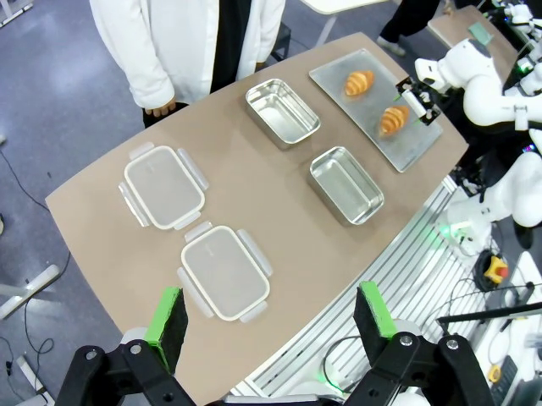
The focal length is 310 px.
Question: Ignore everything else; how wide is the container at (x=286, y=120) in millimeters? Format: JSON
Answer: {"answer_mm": 189}

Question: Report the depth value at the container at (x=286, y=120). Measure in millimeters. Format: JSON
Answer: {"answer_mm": 797}

